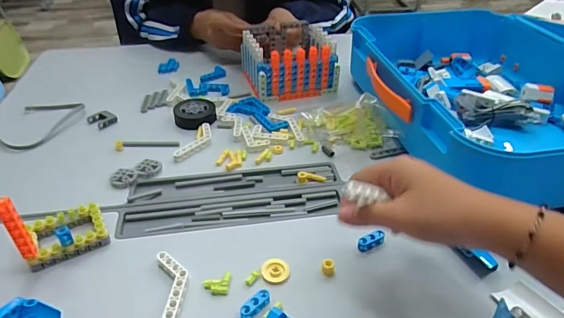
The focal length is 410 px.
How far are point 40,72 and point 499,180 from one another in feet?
2.298

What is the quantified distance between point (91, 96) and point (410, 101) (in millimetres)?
462

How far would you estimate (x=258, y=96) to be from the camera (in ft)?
2.008

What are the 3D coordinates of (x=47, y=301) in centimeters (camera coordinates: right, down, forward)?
(-19.9, 12.1, 34.4)

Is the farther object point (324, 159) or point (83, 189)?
point (324, 159)

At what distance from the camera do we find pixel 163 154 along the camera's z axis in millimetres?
511

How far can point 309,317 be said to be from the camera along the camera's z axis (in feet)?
1.111

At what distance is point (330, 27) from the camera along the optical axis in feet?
2.786

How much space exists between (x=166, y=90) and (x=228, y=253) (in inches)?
13.46

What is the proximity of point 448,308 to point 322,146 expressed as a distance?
248 millimetres

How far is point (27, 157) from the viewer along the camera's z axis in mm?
494

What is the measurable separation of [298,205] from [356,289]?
117 mm

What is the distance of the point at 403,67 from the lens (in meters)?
0.674

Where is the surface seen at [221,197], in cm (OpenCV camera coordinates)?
(-6.8, 4.3, 45.6)

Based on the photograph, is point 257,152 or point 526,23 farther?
point 526,23

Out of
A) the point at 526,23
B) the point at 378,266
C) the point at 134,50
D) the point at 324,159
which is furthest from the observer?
the point at 134,50

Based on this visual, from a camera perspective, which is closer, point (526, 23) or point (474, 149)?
point (474, 149)

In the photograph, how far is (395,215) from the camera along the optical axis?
11.63 inches

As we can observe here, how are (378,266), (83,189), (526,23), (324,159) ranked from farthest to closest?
(526,23) > (324,159) > (83,189) > (378,266)

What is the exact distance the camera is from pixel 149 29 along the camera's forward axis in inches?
31.87

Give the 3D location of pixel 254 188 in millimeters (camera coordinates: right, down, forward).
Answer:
(-32, 34, 471)

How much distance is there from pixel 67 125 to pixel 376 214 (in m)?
0.452

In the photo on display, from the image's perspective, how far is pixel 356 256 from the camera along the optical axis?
38.7cm
